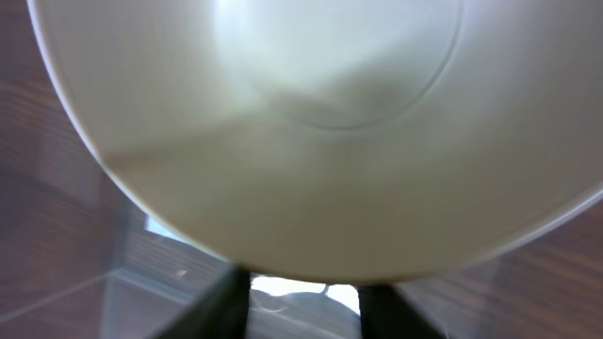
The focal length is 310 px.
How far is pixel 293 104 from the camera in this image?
147mm

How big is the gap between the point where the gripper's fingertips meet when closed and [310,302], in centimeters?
10.8

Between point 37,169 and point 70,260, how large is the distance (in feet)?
0.247

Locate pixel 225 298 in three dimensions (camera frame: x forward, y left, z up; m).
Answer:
(0.068, 0.016, -0.029)

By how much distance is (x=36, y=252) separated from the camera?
0.248 metres

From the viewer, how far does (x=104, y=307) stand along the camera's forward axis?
237mm

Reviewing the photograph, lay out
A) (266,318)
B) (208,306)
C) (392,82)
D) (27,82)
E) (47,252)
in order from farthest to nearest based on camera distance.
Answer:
(47,252) → (27,82) → (266,318) → (392,82) → (208,306)

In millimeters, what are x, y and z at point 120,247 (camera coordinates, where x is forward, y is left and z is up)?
(224, 132, -58)

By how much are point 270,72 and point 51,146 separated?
193 mm

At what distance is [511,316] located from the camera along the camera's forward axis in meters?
0.164

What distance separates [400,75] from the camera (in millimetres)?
136

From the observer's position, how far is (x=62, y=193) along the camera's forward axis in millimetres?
232

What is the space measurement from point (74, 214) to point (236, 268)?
0.698ft

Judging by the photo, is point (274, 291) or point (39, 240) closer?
point (274, 291)

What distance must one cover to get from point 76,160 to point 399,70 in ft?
0.754

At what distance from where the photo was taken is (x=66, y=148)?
0.225 meters

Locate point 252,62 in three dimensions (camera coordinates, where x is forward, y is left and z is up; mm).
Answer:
(146, 22, 51)

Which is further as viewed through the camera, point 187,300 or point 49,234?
point 49,234

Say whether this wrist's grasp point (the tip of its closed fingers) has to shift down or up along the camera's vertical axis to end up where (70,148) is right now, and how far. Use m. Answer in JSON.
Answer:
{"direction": "up", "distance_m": 0.050}

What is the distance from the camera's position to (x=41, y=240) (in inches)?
9.63

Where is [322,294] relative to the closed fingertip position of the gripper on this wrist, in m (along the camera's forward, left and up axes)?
(0.093, -0.015, -0.043)

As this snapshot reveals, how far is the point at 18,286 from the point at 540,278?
0.382 m

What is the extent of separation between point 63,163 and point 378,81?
0.233 metres

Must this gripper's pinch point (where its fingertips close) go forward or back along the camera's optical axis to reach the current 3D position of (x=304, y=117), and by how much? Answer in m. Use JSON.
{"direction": "forward", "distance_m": 0.052}

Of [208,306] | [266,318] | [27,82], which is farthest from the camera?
[27,82]

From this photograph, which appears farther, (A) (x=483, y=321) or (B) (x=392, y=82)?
(A) (x=483, y=321)

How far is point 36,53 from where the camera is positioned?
0.719ft
